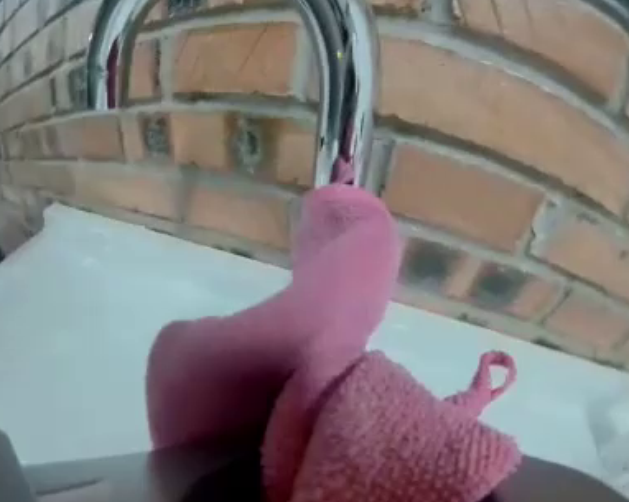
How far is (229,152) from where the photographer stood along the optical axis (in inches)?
7.47

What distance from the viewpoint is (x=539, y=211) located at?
0.128 meters

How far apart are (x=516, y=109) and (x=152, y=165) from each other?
0.944ft

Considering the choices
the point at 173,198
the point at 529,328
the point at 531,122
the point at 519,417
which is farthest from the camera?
the point at 173,198

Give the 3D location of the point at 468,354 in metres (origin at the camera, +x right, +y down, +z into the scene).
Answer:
(0.131, 0.085, 0.174)

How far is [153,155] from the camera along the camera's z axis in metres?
0.216

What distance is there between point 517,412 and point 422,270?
0.150 metres

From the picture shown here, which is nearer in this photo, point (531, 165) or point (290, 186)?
point (531, 165)

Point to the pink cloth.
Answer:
[371, 448]

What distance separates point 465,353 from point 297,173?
0.199m

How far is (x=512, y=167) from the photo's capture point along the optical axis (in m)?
0.124

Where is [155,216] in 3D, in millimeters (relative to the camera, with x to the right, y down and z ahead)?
(-176, -43, 262)

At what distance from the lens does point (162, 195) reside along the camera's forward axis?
24.1 cm

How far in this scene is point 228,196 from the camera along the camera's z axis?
21.5 centimetres

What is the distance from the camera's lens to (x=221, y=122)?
178mm

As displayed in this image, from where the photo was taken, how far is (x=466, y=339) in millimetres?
184

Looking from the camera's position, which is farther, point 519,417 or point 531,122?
point 519,417

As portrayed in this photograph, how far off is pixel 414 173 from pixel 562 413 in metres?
0.252
